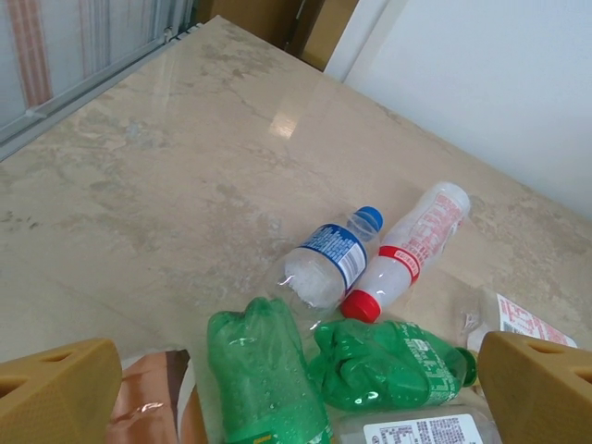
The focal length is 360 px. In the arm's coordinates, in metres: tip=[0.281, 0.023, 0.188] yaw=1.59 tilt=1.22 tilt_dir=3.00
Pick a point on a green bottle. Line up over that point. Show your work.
Green bottle: at (387, 365)
Where the gripper would land: (198, 440)
Gap right in the picture ~ 0.120 m
Gap up in the picture ~ 0.054 m
Picture right, in the arm's axes = (cos(yaw), sin(yaw)) = (cos(1.59), sin(1.59)) = (-0.019, 1.000)
Picture up, in the arm's axes = (-sin(yaw), cos(yaw)) = (-1.000, -0.019)
Move = gap right * picture right + gap up * picture up = 0.120 * (-0.019, 1.000) + 0.054 * (-1.000, -0.019) = (-0.056, 0.119) m
Goal = tip + move = (0.281, 0.023) + (-0.056, 0.119) = (0.225, 0.142) m
Length of the move = sqrt((-0.056)**2 + 0.119**2) = 0.132 m
Lined up before the move (within 0.02 m)? 0.132 >= 0.02, so no
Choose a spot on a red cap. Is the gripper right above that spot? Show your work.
Red cap: at (361, 305)
Where the gripper would land: (198, 440)
Gap right in the picture ~ 0.119 m
Gap up in the picture ~ 0.111 m
Picture right, in the arm's axes = (cos(yaw), sin(yaw)) = (cos(1.59), sin(1.59)) = (-0.019, 1.000)
Picture up, in the arm's axes = (-sin(yaw), cos(yaw)) = (-1.000, -0.019)
Move = gap right * picture right + gap up * picture up = 0.119 * (-0.019, 1.000) + 0.111 * (-1.000, -0.019) = (-0.113, 0.117) m
Goal = tip + move = (0.281, 0.023) + (-0.113, 0.117) = (0.168, 0.140) m
Length of the move = sqrt((-0.113)**2 + 0.117**2) = 0.163 m
Lined up (within 0.02 m)? 0.163 >= 0.02, so no
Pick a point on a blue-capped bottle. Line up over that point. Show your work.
Blue-capped bottle: at (313, 277)
Where the gripper would land: (198, 440)
Gap right in the picture ~ 0.062 m
Gap up in the picture ~ 0.106 m
Picture right, in the arm's axes = (cos(yaw), sin(yaw)) = (cos(1.59), sin(1.59)) = (-0.019, 1.000)
Picture up, in the arm's axes = (-sin(yaw), cos(yaw)) = (-1.000, -0.019)
Move = gap right * picture right + gap up * picture up = 0.062 * (-0.019, 1.000) + 0.106 * (-1.000, -0.019) = (-0.107, 0.060) m
Goal = tip + move = (0.281, 0.023) + (-0.107, 0.060) = (0.174, 0.083) m
Length of the move = sqrt((-0.107)**2 + 0.060**2) = 0.123 m
Lined up before the move (within 0.02 m)? 0.123 >= 0.02, so no
